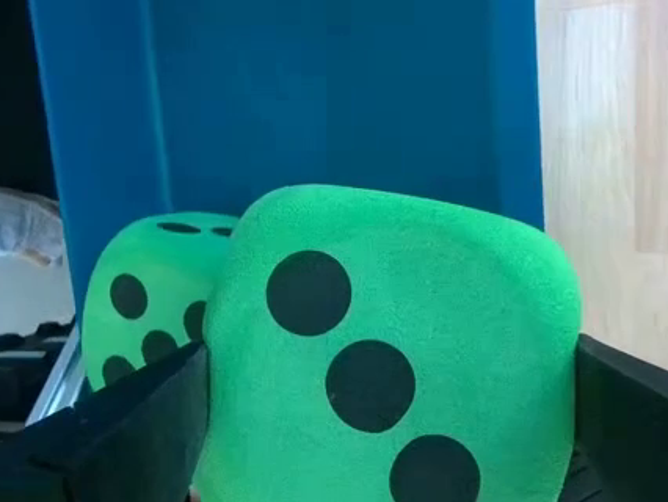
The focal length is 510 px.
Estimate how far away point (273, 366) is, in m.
0.100
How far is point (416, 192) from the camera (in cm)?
23.8
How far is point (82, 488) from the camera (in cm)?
6.2
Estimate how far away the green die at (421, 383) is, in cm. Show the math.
Physical size ≈ 7.0 cm
Edges: (212, 368), (573, 394)
Apparent size = √((573 − 212)² + (394 − 368)²) = 362 px
Distance from the camera = focal length × physical size / apparent size = 510 × 7.0 / 362 = 9.9 cm
